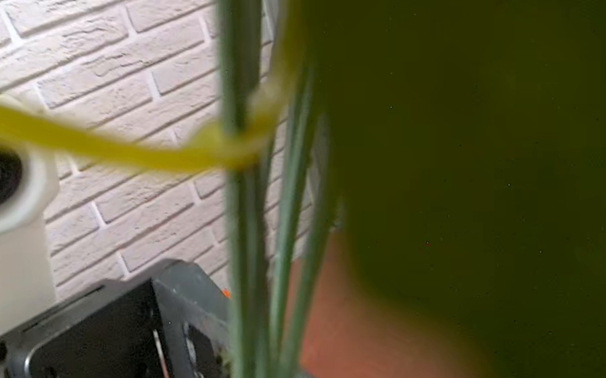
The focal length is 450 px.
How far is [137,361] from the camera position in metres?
0.171

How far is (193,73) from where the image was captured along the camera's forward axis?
2.350 feet

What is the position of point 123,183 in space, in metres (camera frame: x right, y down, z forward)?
(-0.285, -0.009, 0.684)

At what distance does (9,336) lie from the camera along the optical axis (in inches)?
5.63

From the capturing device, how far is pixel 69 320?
148mm

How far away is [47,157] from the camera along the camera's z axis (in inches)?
5.10

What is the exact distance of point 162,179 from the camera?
2.370 feet

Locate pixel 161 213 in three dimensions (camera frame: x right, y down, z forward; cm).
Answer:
(-24.1, 3.7, 73.6)

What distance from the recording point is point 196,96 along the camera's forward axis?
728mm

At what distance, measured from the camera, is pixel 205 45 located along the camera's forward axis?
0.719 metres

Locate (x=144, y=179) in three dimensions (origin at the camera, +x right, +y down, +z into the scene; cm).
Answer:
(-25.8, -1.6, 70.3)

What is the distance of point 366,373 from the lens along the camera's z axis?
0.607 metres
